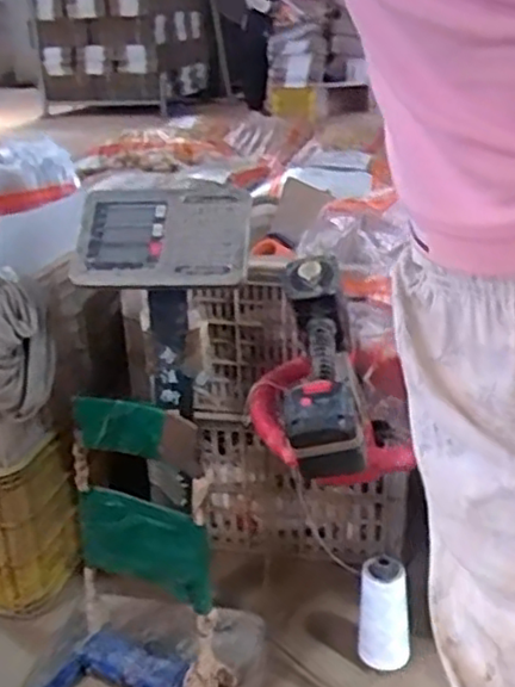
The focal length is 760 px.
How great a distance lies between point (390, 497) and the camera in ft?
4.52

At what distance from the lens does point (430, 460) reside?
30.3 cm

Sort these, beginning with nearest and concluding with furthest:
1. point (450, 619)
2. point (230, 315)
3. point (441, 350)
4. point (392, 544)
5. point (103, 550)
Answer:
point (441, 350) < point (450, 619) < point (103, 550) < point (230, 315) < point (392, 544)

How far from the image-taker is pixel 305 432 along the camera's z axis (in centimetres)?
81.3

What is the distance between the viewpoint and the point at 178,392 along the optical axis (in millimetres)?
1165

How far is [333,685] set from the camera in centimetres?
120.4

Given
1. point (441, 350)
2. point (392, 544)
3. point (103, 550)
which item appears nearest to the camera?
point (441, 350)

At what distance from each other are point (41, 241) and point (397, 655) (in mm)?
838

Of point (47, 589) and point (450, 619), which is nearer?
point (450, 619)

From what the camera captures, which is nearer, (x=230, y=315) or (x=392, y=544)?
(x=230, y=315)

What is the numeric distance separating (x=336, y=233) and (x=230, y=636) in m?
0.65

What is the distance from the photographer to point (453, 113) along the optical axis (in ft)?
0.74

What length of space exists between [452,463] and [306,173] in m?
1.42

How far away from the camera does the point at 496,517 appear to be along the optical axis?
28.4 centimetres

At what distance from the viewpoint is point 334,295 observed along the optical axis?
0.92 meters

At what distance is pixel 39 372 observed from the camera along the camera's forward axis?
44.52 inches

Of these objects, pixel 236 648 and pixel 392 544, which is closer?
pixel 236 648

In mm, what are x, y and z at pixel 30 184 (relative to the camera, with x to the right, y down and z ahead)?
(-441, -309, 1452)

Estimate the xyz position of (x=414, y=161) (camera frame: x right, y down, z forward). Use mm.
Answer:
(53, -61, 255)

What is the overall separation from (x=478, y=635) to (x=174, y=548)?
740mm

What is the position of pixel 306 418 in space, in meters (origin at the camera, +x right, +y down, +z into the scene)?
(0.051, 0.077, 0.804)

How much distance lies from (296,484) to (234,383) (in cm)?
24.1

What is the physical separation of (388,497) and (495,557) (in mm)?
1116
